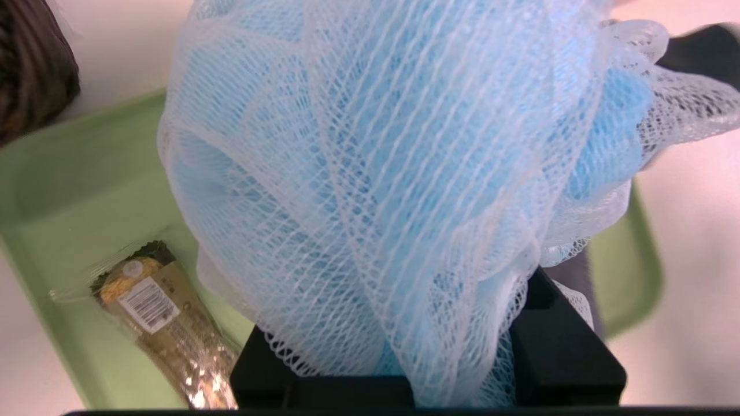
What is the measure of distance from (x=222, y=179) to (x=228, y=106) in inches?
0.61

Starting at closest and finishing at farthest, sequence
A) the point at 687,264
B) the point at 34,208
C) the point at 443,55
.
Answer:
the point at 443,55, the point at 34,208, the point at 687,264

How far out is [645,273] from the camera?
286 millimetres

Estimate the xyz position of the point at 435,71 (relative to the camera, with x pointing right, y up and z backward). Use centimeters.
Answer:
(1.2, 2.5, -6.8)

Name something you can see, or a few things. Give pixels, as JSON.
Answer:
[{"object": "mesh", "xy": [376, 144]}]

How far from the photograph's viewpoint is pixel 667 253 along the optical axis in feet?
0.96

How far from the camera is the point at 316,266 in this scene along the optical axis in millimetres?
76

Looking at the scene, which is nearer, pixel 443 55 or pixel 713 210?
pixel 443 55

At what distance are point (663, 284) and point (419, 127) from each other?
32.5cm

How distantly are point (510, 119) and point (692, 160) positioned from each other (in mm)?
326

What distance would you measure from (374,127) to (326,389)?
5.4 centimetres

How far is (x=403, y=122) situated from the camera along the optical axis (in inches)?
2.72

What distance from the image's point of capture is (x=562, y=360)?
78mm

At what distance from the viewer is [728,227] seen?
0.996 feet

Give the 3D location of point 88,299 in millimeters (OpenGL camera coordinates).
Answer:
(-160, -50, -210)

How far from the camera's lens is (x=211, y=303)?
223 millimetres

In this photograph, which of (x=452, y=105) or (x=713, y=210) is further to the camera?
(x=713, y=210)

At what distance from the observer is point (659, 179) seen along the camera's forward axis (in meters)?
0.29
